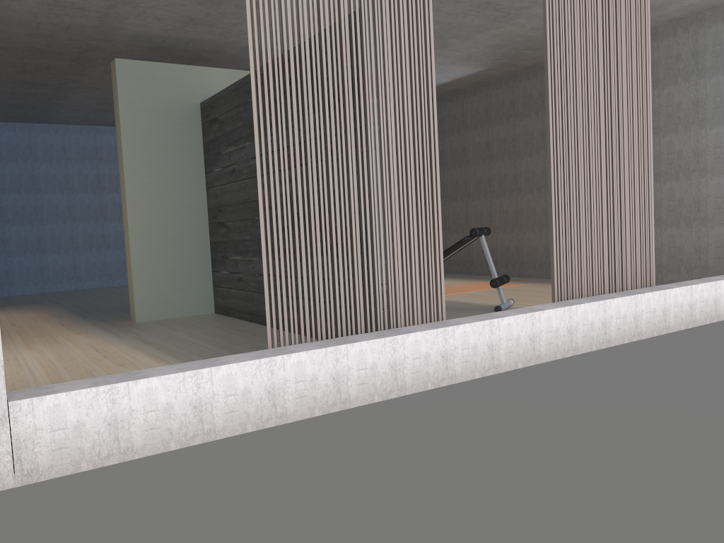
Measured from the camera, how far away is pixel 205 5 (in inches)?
211

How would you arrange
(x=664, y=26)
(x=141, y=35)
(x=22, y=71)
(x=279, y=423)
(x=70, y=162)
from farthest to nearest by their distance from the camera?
(x=70, y=162) → (x=22, y=71) → (x=664, y=26) → (x=141, y=35) → (x=279, y=423)

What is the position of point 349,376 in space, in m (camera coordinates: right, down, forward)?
(-0.06, 0.50, 2.99)

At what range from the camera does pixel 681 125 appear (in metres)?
6.56

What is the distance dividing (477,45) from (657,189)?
254 cm

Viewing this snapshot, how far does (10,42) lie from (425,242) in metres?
4.95

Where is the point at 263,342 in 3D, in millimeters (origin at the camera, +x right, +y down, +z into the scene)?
(-728, 524, 4625)

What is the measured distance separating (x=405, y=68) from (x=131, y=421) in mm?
2256

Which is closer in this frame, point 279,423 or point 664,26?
point 279,423

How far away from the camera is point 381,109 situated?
10.8 feet

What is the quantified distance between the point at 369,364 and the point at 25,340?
3698 millimetres

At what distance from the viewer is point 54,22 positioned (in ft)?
18.3

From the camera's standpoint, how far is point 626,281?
4474 millimetres

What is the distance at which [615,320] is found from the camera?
4089 millimetres

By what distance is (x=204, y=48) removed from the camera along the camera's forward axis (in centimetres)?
659

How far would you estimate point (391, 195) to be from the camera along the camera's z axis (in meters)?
3.36

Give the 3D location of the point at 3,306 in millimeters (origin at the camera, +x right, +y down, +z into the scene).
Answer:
(-4799, 469, 8403)

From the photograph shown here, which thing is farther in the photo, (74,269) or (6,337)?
(74,269)

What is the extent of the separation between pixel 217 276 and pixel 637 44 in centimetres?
425

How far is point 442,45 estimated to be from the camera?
22.8 feet

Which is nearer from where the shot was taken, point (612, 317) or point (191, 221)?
point (612, 317)

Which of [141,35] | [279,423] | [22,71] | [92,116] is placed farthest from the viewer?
[92,116]

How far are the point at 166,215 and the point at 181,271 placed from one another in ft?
1.88
